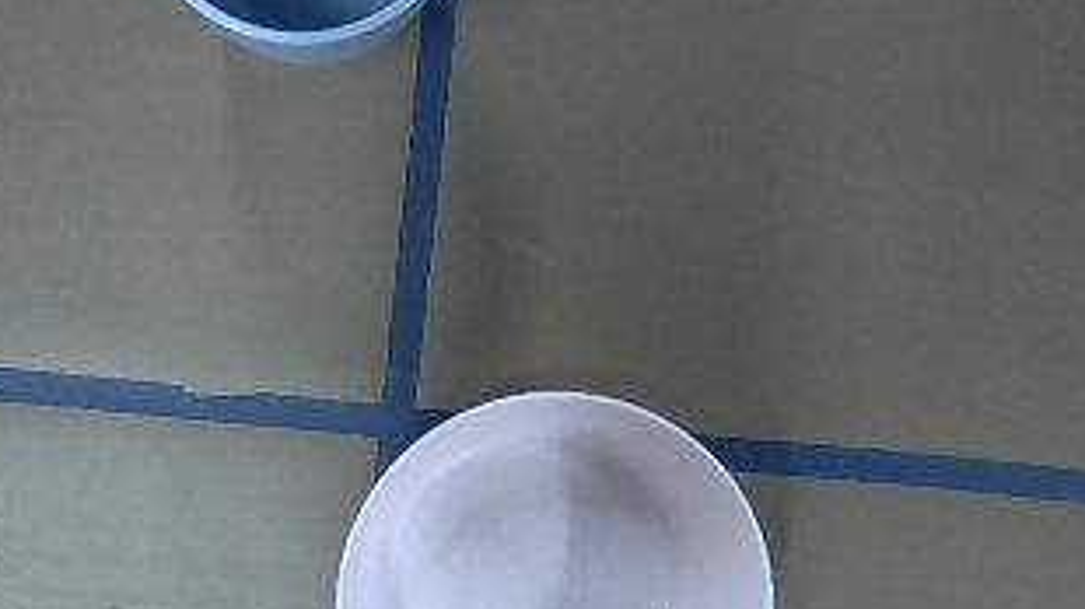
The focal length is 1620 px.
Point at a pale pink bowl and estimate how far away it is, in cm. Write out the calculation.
Location: (551, 607)
Edge pixels: (337, 607), (775, 607)
Apparent size = 775 - 337 = 438 px
Real size ≈ 12.2 cm
Depth = focal length * real size / apparent size = 1620 * 12.2 / 438 = 45.1 cm
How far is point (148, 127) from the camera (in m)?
0.472
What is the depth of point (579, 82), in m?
0.470
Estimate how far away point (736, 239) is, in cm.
47.5
